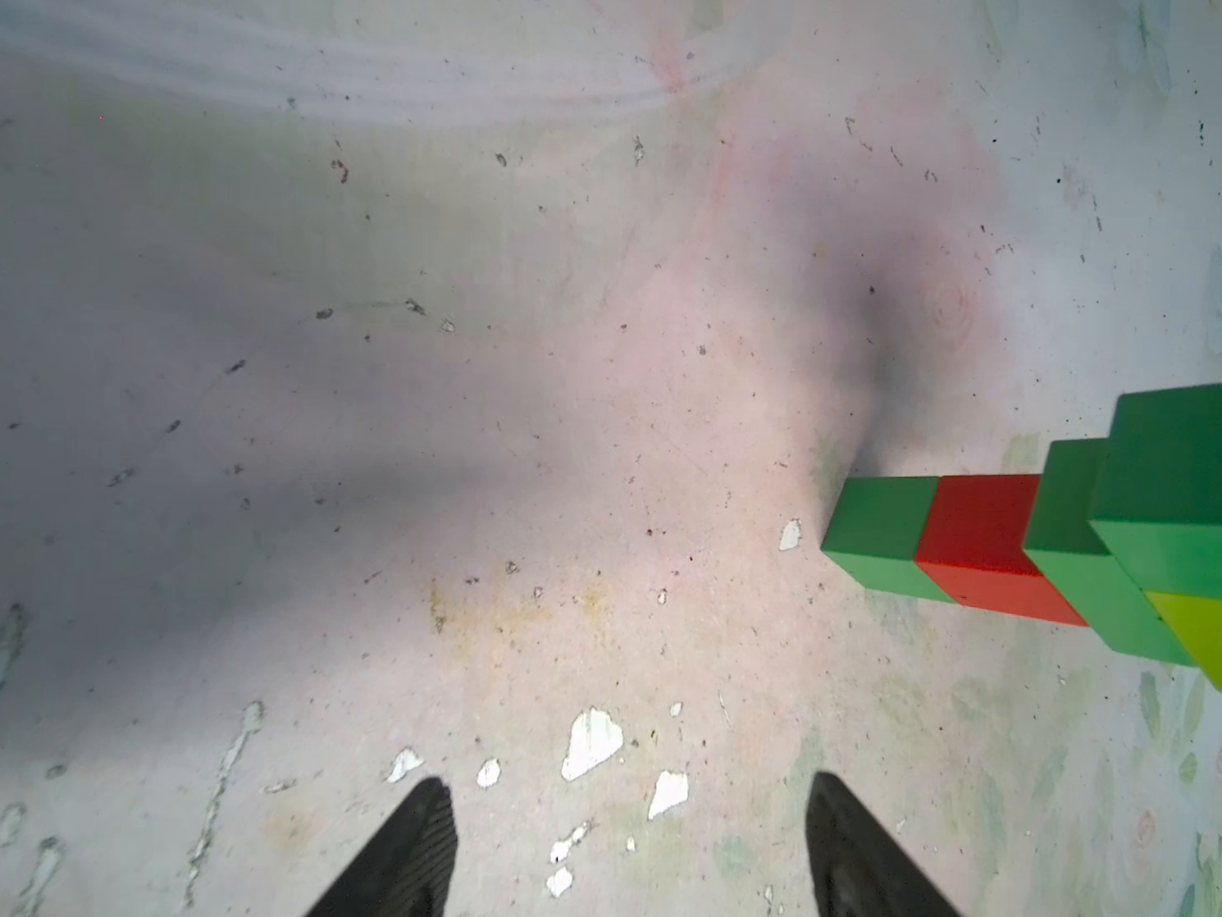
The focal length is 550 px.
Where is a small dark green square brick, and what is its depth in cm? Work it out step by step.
Pixel: (882, 508)
Opposite edges: (886, 477), (888, 591)
Apparent size = √((888 − 886)² + (591 − 477)²) = 114 px
True size ≈ 4.1 cm
Distance = focal length × true size ÷ apparent size = 550 × 4.1 ÷ 114 = 19.8 cm
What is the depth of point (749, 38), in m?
0.20
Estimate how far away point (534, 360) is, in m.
0.16
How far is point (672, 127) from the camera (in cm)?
18.2
